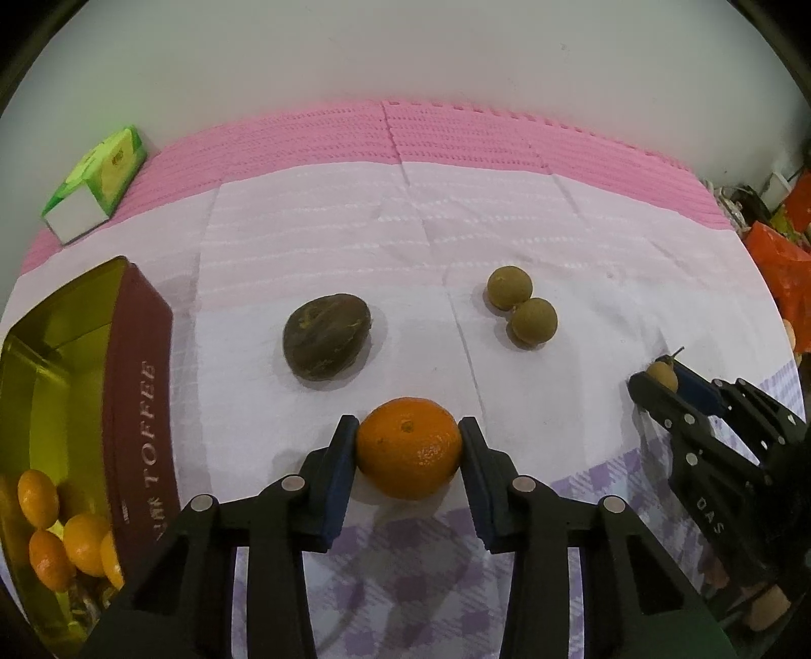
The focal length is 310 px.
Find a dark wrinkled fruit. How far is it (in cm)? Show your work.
Position in the image: (325, 335)
Edge pixels: (287, 361), (368, 307)
Apparent span = √((368 − 287)² + (361 − 307)²) = 97 px
Real span ≈ 4.1 cm
Distance = focal length × real span ÷ apparent span = 310 × 4.1 ÷ 97 = 13.1 cm
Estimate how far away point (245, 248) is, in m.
0.173
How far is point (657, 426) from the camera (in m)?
0.140
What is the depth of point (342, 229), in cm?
18.4
